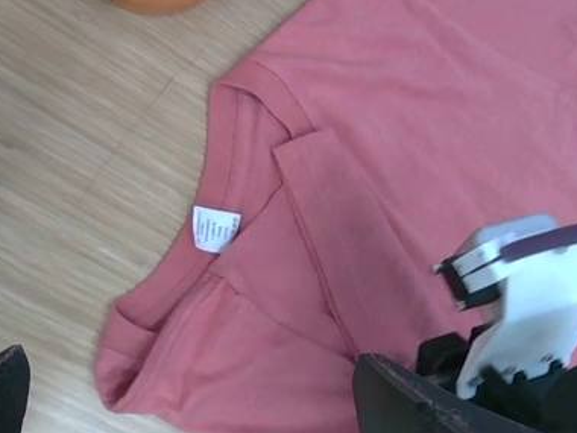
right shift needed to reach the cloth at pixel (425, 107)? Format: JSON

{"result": true}

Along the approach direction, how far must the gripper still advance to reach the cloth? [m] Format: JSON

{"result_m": 0.282}

